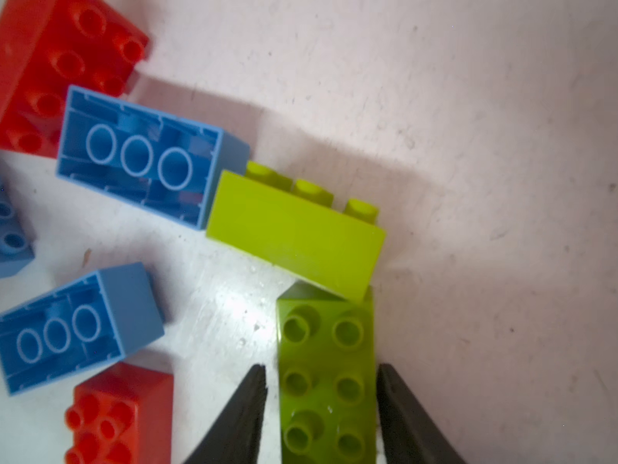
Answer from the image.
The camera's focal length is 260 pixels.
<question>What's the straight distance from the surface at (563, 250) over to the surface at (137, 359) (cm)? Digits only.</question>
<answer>17.5</answer>
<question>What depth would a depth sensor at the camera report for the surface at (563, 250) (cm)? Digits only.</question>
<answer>8.0</answer>
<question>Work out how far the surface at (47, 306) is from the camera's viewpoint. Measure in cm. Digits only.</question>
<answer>11.8</answer>
